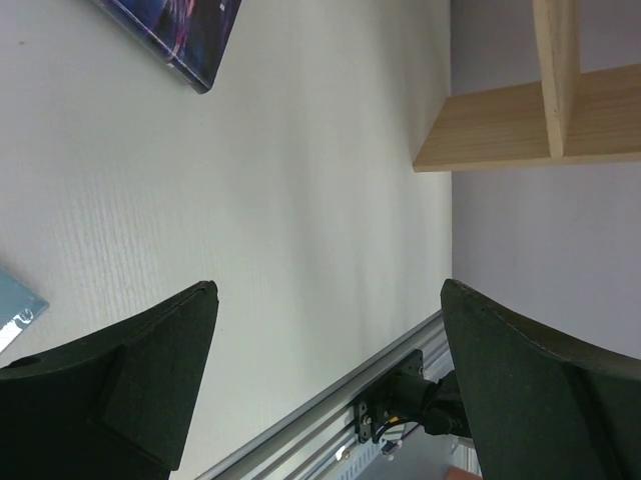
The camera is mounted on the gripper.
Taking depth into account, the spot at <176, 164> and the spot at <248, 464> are 31 centimeters apart.
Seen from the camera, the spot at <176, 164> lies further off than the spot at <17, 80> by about 8 centimeters.
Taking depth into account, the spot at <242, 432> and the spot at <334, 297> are 19 centimeters apart.
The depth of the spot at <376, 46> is 54 centimeters.
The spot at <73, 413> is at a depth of 7 centimeters.
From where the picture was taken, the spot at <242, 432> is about 39 centimeters away.
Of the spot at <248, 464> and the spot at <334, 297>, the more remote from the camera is the spot at <334, 297>.
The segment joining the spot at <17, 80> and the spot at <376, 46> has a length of 43 centimeters.
